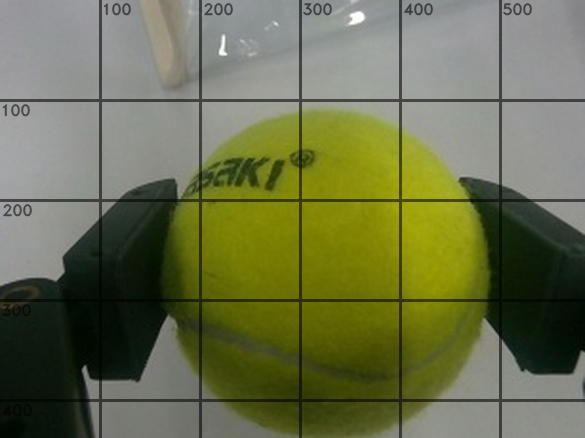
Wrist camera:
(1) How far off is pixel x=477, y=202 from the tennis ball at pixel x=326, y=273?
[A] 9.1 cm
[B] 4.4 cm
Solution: [B] 4.4 cm
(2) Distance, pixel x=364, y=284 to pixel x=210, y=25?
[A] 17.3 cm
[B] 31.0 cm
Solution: [A] 17.3 cm
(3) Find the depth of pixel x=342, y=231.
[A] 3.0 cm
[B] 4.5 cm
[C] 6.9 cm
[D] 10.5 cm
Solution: [C] 6.9 cm
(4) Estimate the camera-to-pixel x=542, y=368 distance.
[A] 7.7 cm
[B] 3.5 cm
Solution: [A] 7.7 cm
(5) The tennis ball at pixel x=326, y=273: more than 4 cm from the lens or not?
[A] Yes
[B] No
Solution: [A] Yes
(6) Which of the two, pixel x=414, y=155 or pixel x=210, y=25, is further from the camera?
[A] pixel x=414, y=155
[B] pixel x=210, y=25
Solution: [B] pixel x=210, y=25
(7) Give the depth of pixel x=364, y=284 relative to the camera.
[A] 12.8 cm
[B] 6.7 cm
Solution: [B] 6.7 cm
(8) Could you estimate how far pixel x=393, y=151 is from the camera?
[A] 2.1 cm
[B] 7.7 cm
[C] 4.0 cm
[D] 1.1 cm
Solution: [B] 7.7 cm
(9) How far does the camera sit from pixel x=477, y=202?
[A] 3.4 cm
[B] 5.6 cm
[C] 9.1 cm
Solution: [C] 9.1 cm
